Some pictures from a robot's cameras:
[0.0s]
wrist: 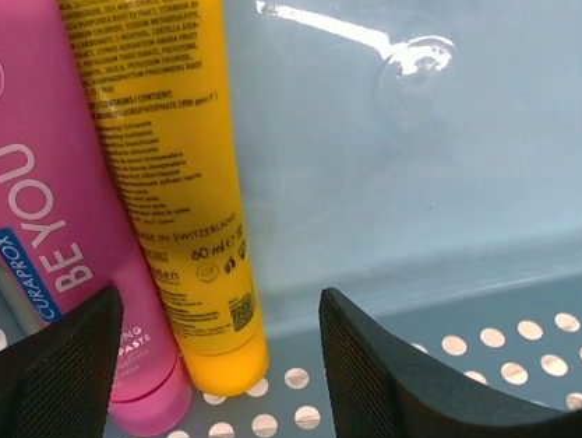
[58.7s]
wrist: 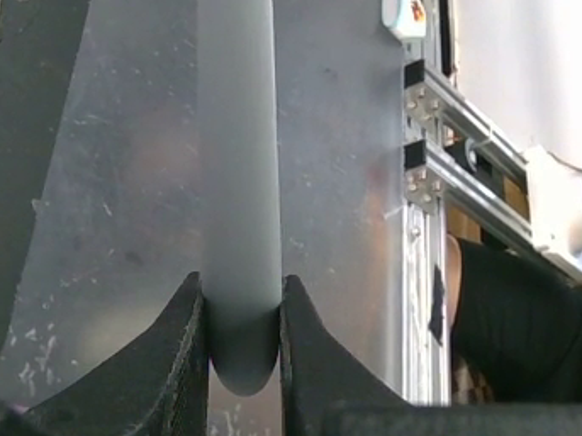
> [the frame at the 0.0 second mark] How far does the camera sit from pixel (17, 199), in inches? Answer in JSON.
{"result_in": 4.5}
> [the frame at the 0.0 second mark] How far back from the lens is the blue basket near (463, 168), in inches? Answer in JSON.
{"result_in": 7.2}
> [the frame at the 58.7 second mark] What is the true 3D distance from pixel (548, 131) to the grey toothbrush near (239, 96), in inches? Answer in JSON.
{"result_in": 92.4}
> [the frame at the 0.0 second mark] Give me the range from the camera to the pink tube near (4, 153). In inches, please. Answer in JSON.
{"result_in": 4.3}
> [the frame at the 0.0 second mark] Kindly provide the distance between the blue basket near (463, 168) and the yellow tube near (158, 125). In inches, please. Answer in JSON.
{"result_in": 4.1}
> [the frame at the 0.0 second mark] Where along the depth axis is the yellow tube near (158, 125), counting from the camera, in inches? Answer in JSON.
{"result_in": 4.8}
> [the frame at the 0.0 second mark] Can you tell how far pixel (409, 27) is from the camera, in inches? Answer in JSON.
{"result_in": 5.8}
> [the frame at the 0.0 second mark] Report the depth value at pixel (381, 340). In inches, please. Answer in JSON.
{"result_in": 4.1}
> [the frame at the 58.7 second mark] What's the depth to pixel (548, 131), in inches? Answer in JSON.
{"result_in": 89.6}
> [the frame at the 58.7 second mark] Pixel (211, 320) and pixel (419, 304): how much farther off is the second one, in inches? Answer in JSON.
{"result_in": 21.8}
